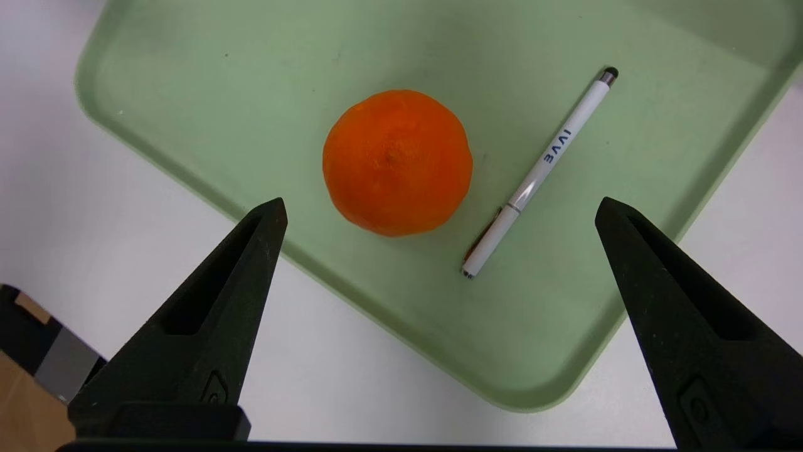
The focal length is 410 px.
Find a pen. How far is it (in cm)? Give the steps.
Pixel: (536, 177)
Endpoints: (464, 274), (612, 67)
Size in the image = sqrt((612 - 464)**2 + (274 - 67)**2) = 254 px
Physical size ~ 13.8 cm
Depth = focal length * physical size / size in the image = 410 * 13.8 / 254 = 22.3 cm
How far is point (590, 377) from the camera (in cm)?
22.7
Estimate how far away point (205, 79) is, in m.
0.269
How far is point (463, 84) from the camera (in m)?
0.238
